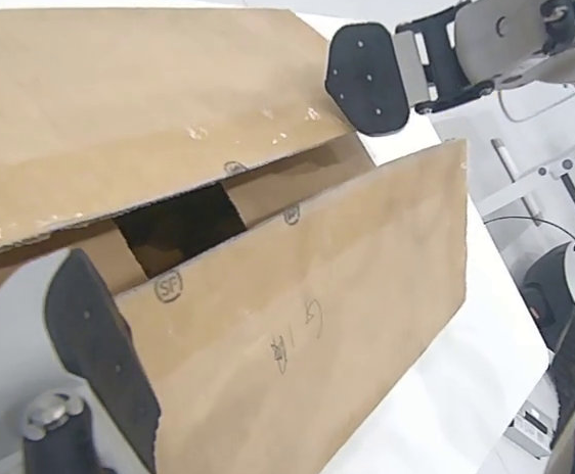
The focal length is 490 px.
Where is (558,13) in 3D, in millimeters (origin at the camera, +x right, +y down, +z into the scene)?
(110, -91, 190)

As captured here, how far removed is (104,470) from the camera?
0.258 ft

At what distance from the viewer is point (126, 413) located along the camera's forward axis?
9.9cm

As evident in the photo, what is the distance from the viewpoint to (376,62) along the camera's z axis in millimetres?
253

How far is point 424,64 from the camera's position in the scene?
255 millimetres

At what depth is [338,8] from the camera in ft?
6.65

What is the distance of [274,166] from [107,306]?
0.613ft

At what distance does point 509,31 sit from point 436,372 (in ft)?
1.37

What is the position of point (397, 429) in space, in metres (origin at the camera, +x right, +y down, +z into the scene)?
(0.112, 0.196, 0.478)

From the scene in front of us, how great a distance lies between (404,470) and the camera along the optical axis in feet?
1.51

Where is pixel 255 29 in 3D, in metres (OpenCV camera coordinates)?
(-0.019, -0.127, 0.307)

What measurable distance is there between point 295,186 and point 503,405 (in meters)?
0.47

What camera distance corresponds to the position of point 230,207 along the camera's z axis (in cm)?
25.7

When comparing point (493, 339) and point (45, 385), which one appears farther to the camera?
point (493, 339)

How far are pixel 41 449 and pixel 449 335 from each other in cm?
56.7

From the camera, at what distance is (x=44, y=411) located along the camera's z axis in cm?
8.2

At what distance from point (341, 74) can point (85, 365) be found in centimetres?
20.4

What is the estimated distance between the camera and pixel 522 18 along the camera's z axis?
8.25 inches

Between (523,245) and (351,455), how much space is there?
6.456 feet
